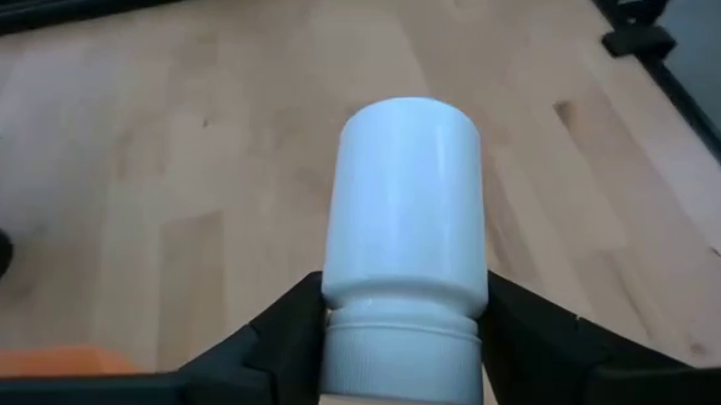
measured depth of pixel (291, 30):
16.1 inches
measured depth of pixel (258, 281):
11.0 inches
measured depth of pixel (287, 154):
13.1 inches
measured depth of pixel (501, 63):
14.3 inches
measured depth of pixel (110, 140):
14.0 inches
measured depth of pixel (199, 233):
11.9 inches
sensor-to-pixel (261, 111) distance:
14.1 inches
